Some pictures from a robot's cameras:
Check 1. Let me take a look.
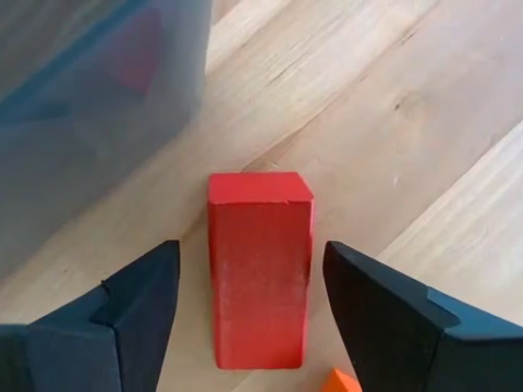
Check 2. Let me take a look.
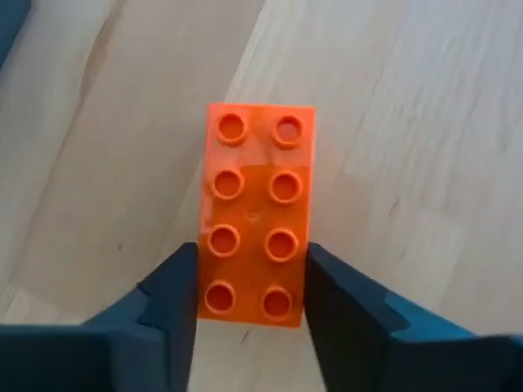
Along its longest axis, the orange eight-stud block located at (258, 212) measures 62 mm.
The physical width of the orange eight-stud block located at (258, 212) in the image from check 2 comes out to 31 mm.
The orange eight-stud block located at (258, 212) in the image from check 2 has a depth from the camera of 100 mm.
